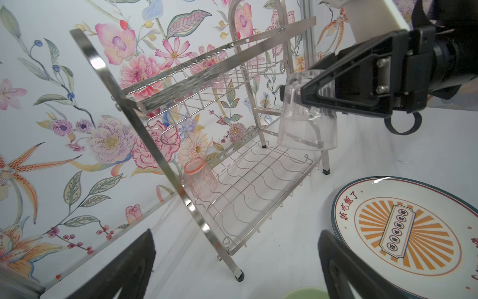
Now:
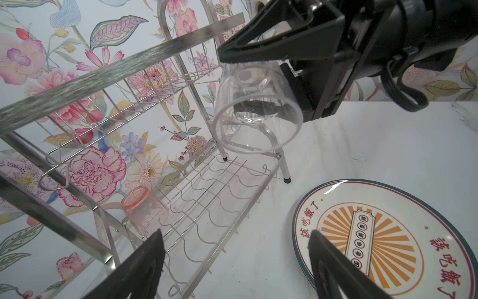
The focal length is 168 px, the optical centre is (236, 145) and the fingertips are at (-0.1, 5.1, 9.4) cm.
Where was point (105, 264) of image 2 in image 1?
[187, 206]
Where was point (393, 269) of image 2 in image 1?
[429, 256]
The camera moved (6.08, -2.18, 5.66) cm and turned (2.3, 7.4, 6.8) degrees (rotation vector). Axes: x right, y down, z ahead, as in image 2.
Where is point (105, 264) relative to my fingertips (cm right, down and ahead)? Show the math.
Same point in image 1: (187, 206)
Lens distortion: small
Without the rotation = (187, 206) rotated by (-2.3, -7.4, -6.8) degrees = (170, 224)
Disparity in x = 170 - 105 = 65 px
Pixels from centre = 170 - 236 = -66 px
Depth = (focal length · move right - pixels from centre · move ahead) / disparity = (168 · 6.08 - (-66) · 5.66) / 65 = (1021.44 - (-373.56)) / 65 = 1395 / 65 = 21.5 cm
Right of the camera ≈ -16.9 cm
Down from the camera ≈ 14.3 cm
From the fingertips = (right, down, depth) - fingertips = (-16.9, 14.3, 21.5) - (-0.1, 5.1, 9.4) = (-16.8, 9.2, 12.1) cm
Between the fingers? no
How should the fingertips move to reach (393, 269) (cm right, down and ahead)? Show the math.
Same point in image 1: (429, 256)
Lens distortion: small
Without the rotation = (429, 256) rotated by (-2.3, -7.4, -6.8) degrees = (399, 231)
Disparity in y = 231 - 269 = -38 px
Pixels from centre = 231 - 145 = 86 px
Depth = (focal length · move down - pixels from centre · move ahead) / disparity = (168 · (-2.18) - 86 · 5.66) / (-38) = (-366.24 - 486.76) / (-38) = -853 / (-38) = 22.4 cm
Right of the camera ≈ 21.0 cm
Down from the camera ≈ 15.5 cm
From the fingertips = (right, down, depth) - fingertips = (21.0, 15.5, 22.4) - (-0.1, 5.1, 9.4) = (21.1, 10.4, 13.0) cm
Between the fingers? no
